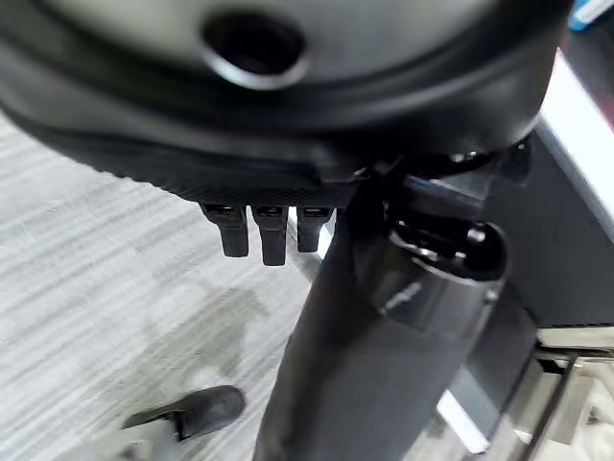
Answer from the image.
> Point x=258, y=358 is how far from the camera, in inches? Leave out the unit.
23.7
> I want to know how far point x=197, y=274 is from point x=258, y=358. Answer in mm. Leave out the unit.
215
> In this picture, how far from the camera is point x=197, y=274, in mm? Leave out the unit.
596
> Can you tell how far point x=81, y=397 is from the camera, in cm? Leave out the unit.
50.3
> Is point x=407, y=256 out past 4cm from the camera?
Yes.
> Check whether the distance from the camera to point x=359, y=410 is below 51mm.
No.
